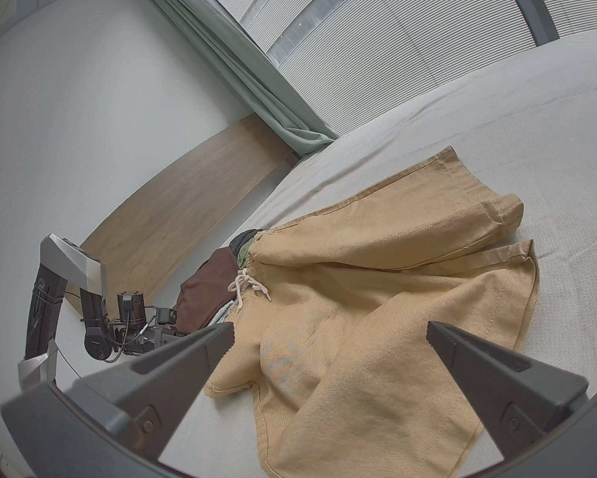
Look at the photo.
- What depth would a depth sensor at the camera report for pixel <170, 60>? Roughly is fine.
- approximately 0.94 metres
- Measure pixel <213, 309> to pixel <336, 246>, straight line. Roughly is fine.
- approximately 0.36 metres
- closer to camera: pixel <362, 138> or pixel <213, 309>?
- pixel <213, 309>
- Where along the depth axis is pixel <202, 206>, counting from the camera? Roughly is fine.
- approximately 1.00 metres
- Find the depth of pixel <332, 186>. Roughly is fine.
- approximately 0.53 metres
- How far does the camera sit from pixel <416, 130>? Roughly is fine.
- approximately 0.43 metres
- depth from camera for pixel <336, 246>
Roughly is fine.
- approximately 0.22 metres
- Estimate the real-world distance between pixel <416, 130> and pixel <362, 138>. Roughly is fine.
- approximately 0.33 metres
